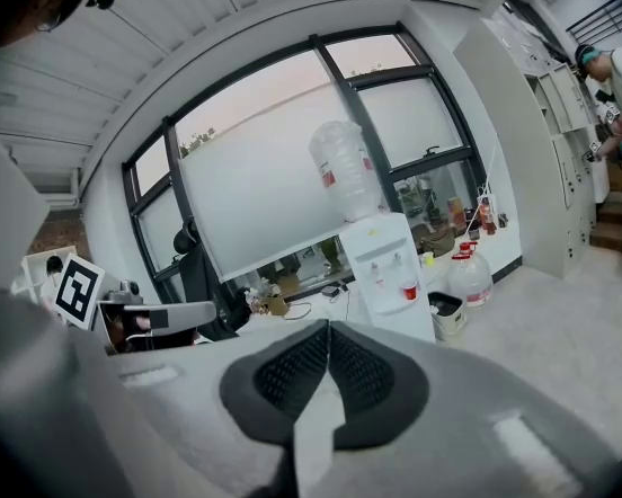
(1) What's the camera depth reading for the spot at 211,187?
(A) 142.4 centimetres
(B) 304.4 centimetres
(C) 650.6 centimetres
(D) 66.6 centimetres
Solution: A
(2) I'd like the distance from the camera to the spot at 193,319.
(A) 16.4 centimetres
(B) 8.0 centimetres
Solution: A
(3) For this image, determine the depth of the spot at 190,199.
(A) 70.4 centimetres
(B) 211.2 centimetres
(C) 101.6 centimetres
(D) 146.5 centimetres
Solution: D
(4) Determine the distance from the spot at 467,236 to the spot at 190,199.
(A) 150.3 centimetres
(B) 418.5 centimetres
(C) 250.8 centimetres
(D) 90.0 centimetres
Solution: C
